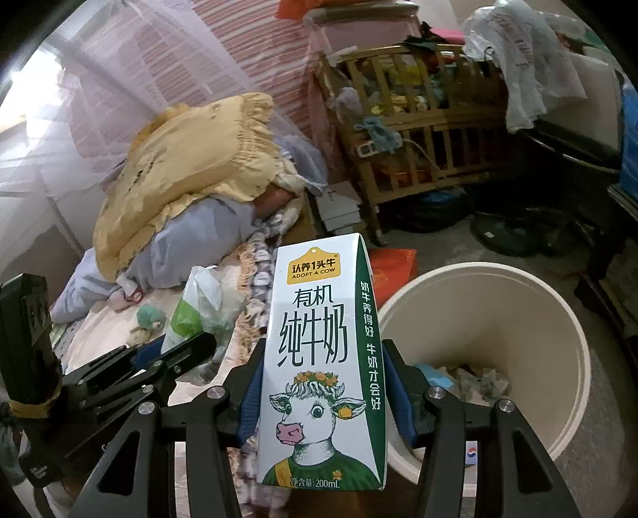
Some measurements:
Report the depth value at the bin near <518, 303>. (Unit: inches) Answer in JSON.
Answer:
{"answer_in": 9.7}
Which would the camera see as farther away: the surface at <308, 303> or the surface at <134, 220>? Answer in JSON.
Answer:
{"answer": "surface at <134, 220>"}
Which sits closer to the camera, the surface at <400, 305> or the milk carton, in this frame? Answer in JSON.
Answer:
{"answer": "milk carton"}
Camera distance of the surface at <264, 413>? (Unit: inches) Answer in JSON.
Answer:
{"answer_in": 3.4}
